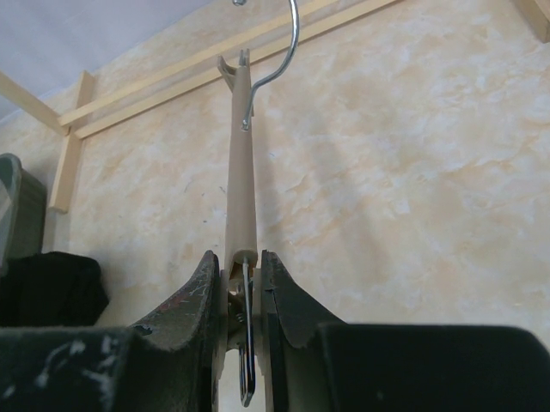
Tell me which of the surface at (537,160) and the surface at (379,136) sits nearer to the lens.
The surface at (537,160) is the nearer one.
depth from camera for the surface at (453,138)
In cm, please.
That's 34 cm.
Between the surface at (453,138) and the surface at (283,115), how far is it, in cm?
~18 cm
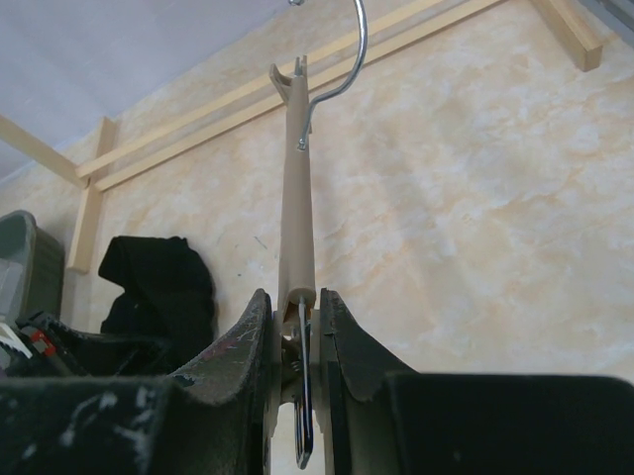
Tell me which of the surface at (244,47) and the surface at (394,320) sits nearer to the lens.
The surface at (394,320) is the nearer one.
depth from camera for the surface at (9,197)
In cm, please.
That's 73 cm.
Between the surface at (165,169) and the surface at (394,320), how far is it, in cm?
~38 cm
